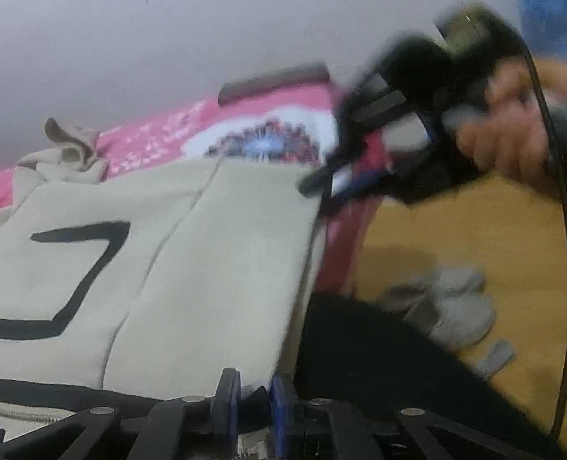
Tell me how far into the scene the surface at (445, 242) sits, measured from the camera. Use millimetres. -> Roughly 1020 millimetres from the viewpoint.
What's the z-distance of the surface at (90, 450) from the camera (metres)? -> Maybe 0.068 metres.
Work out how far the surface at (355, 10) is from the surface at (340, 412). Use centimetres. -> Roughly 128.6 centimetres.
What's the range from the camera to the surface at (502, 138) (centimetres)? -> Looks like 22.3 centimetres.
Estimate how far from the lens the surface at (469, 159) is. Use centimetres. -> I'd estimate 29.0 centimetres.
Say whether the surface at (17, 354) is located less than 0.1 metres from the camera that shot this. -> no
